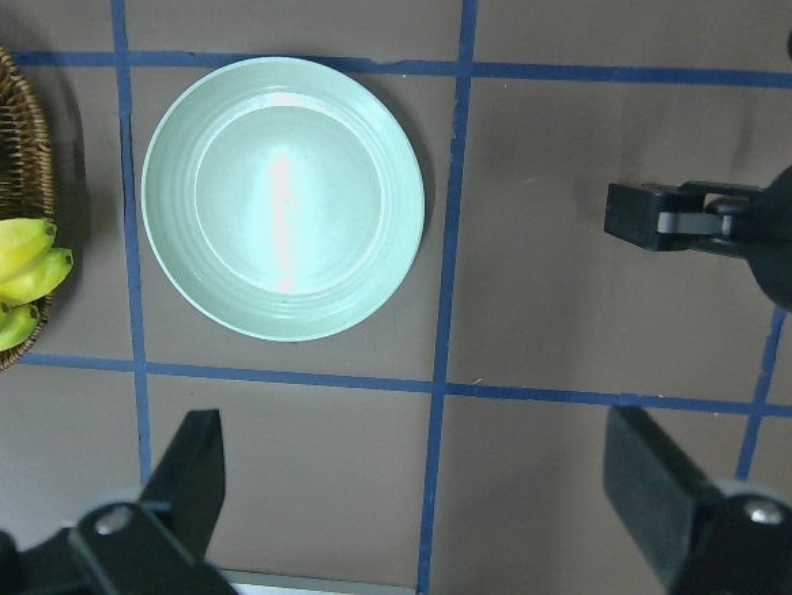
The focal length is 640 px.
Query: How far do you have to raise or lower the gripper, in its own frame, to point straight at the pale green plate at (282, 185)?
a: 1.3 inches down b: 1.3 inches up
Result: b: 1.3 inches up
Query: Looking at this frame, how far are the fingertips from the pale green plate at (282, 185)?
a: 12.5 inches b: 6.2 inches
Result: a: 12.5 inches
